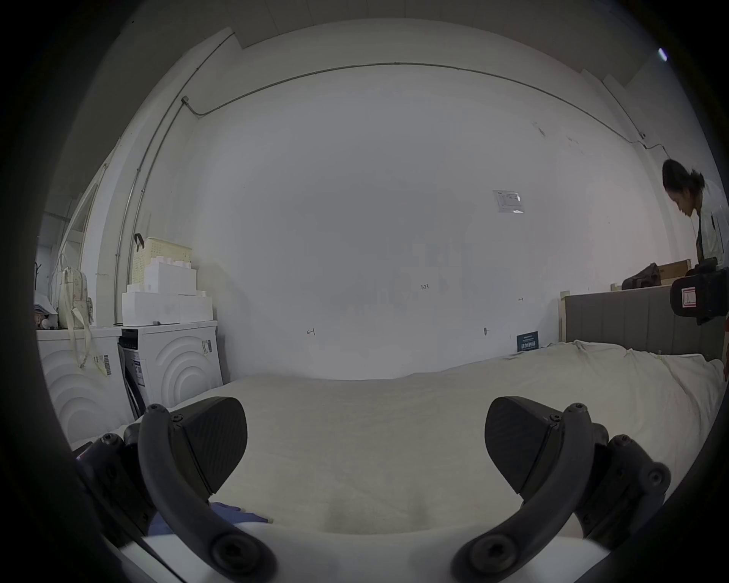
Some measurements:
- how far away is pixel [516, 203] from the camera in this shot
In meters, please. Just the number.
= 1.13
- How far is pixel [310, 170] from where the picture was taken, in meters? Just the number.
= 1.24
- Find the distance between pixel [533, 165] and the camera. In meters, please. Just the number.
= 1.14
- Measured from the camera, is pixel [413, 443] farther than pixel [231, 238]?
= No
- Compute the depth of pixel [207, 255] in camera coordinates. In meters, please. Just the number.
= 1.27
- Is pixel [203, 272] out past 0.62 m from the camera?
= Yes
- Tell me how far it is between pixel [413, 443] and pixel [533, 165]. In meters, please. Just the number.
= 1.94
